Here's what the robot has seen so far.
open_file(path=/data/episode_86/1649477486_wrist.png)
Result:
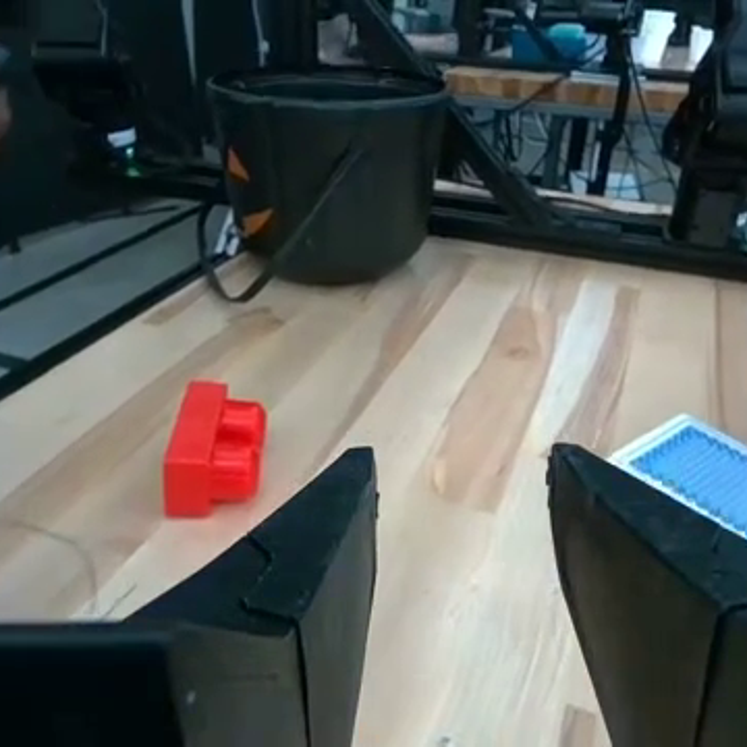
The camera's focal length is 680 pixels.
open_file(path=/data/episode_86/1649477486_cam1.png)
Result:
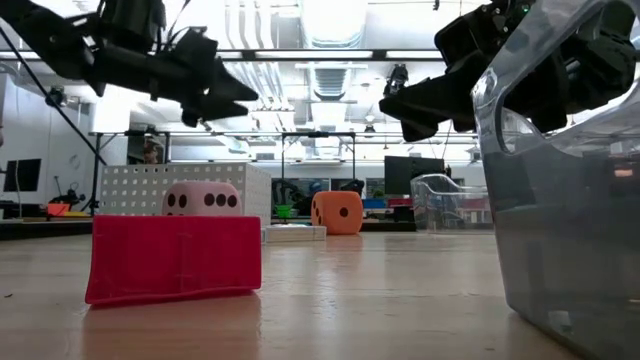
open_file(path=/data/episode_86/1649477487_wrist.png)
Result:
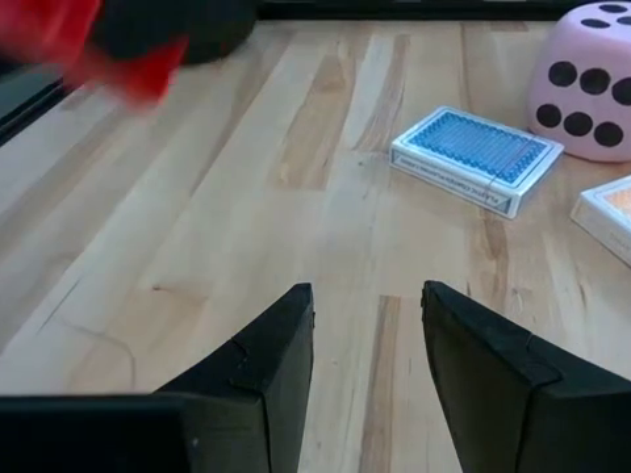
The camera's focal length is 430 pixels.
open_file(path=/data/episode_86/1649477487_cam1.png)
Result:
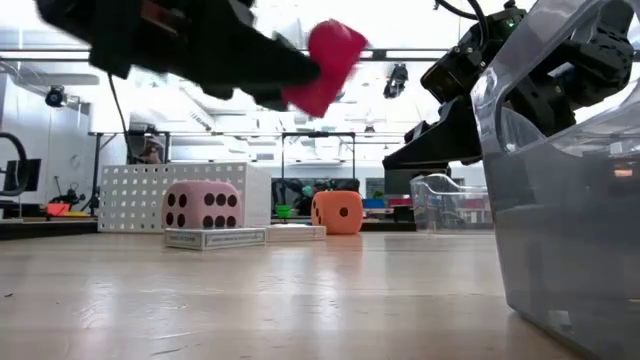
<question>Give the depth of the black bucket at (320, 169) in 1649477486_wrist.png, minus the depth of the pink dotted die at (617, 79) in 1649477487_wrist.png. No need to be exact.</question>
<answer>0.19m</answer>
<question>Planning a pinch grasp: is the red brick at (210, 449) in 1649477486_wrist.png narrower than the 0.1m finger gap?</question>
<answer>yes</answer>
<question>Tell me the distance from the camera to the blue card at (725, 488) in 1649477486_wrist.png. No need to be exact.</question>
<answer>about 0.29m</answer>
